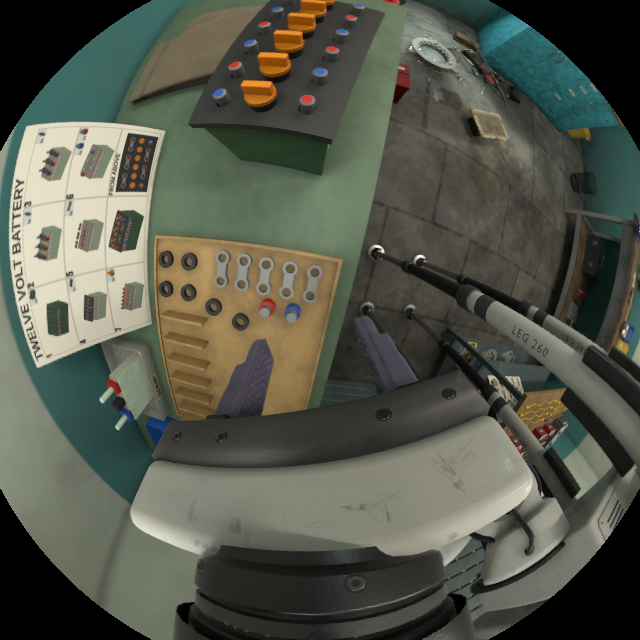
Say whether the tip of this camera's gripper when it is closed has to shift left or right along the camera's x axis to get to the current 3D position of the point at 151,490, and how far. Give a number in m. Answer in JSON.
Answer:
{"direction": "left", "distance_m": 0.045}

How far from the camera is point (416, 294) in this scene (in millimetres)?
1255

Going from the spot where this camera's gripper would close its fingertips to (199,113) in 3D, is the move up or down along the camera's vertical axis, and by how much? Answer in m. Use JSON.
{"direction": "up", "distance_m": 0.226}

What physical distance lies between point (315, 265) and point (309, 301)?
0.206 ft

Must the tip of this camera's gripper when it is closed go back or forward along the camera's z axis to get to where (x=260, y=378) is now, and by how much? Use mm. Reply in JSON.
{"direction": "back", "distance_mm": 31}

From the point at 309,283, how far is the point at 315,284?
1.0 cm

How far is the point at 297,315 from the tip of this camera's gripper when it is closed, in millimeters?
222

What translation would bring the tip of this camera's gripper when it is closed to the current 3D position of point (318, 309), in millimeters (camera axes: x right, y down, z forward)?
(3, -33, 237)

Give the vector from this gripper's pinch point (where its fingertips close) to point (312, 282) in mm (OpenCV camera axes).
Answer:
(-7, -77, 206)

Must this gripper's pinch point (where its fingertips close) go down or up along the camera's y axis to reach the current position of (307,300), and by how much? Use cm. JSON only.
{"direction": "up", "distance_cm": 4.8}

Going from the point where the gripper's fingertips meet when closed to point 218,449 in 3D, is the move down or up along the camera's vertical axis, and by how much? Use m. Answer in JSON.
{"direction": "down", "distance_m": 0.025}

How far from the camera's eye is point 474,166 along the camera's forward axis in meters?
0.91

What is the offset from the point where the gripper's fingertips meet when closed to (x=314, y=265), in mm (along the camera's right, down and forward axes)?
(-4, -103, 195)

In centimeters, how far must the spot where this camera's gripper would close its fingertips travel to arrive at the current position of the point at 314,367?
29.0

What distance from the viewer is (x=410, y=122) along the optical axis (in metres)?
0.82

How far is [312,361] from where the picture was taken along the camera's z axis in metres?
0.43

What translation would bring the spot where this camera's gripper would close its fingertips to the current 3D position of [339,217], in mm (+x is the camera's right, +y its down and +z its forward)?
(38, -186, 184)

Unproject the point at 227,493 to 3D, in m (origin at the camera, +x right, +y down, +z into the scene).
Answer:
(-0.023, 0.043, 0.038)

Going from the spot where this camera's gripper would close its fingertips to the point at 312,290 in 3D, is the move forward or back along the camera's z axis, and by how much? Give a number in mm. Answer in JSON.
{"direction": "forward", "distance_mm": 211}
